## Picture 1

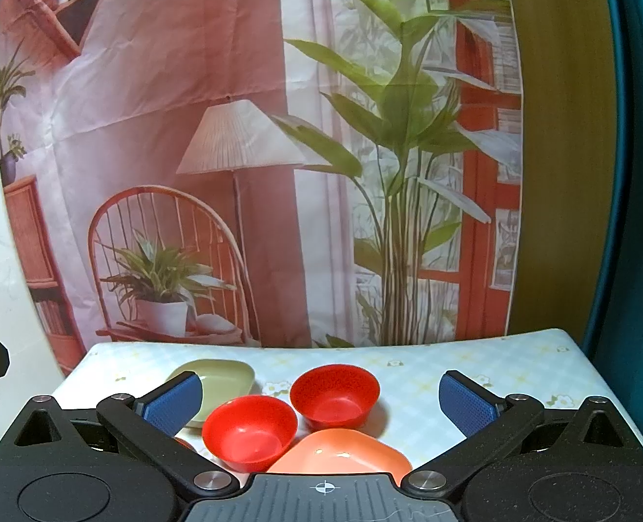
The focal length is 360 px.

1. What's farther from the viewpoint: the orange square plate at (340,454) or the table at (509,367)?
the table
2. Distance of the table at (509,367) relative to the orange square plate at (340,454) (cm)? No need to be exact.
32 cm
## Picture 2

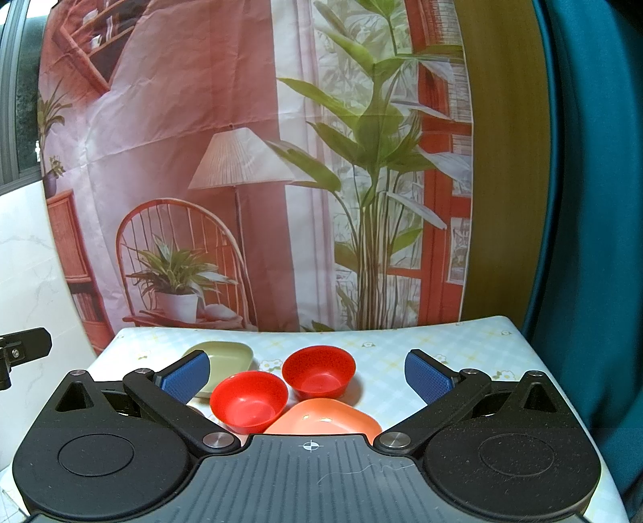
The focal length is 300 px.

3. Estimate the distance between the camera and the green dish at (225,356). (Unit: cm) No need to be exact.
55 cm
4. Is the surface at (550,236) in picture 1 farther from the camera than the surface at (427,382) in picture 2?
yes
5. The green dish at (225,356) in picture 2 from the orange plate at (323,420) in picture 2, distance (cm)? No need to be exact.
24 cm
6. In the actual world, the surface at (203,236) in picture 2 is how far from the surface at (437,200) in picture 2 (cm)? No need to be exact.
52 cm
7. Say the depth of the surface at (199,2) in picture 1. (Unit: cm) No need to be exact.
50 cm
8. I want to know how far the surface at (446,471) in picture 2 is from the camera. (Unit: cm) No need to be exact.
4 cm
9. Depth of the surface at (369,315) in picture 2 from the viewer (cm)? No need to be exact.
68 cm
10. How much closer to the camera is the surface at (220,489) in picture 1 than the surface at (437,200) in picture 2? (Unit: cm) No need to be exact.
50 cm
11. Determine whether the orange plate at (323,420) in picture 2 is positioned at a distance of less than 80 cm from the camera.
yes
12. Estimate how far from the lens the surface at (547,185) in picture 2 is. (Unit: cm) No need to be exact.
51 cm
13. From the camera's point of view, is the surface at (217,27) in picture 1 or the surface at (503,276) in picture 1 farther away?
the surface at (503,276) in picture 1
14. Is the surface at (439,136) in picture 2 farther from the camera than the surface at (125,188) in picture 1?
no
